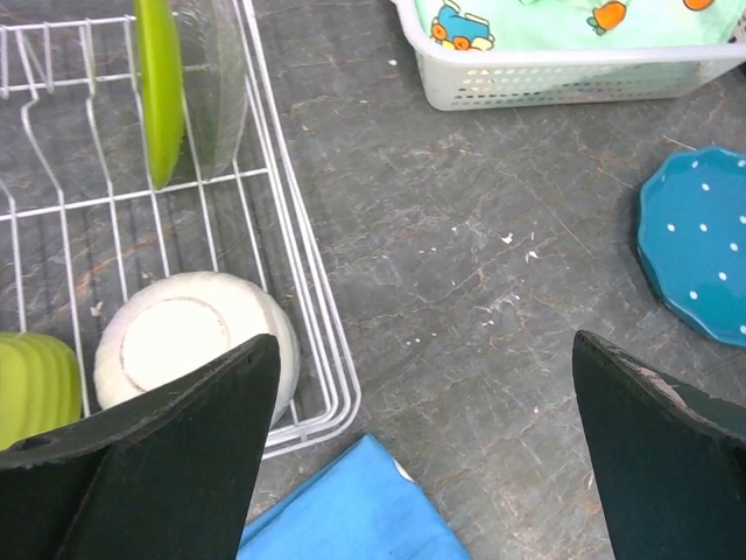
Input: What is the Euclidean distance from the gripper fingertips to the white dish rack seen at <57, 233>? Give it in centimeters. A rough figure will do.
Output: 35 cm
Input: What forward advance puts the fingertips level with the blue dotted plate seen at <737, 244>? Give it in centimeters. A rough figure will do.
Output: 23 cm
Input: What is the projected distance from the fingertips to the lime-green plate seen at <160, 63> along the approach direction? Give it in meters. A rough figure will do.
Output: 0.20 m
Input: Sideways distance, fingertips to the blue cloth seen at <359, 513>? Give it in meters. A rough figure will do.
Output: 0.04 m to the left
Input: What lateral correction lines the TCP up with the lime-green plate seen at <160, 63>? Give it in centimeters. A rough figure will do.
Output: 15 cm to the left
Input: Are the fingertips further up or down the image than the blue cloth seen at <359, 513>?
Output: up
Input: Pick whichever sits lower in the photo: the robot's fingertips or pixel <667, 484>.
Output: pixel <667, 484>
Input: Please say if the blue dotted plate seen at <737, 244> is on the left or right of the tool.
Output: right
